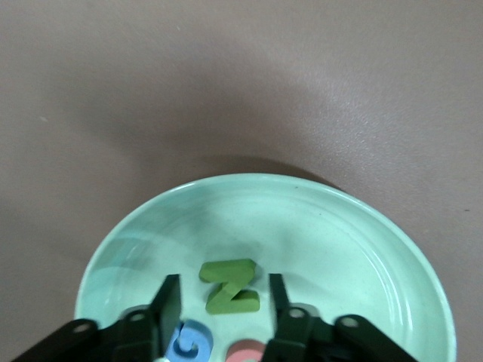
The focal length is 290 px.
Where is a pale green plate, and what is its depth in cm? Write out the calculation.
Pixel: (346, 262)
Edge pixels: (88, 267), (431, 268)
Span in pixels = sqrt((431 - 88)^2 + (268 - 267)^2) = 343 px
Real span ≈ 17.1 cm
Distance = focal length * real span / span in pixels = 290 * 17.1 / 343 = 14.5 cm
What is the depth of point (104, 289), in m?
0.16
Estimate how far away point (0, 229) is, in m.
0.18
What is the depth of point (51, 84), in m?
0.15
